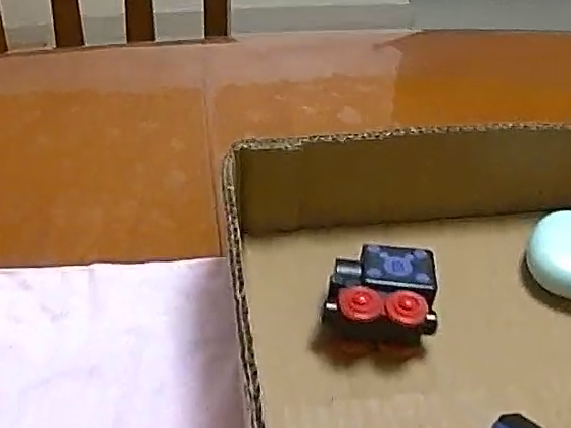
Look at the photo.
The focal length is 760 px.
(1) If the photo were mistakenly rotated 180 degrees and then flipped left-to-right, which side of centre would the black-and-red toy car be on, left or right?
[A] left
[B] right
Solution: B
(2) In which direction, right or left, would the black-and-red toy car travel across the frame if it were brought toward the middle?
[A] right
[B] left
Solution: B
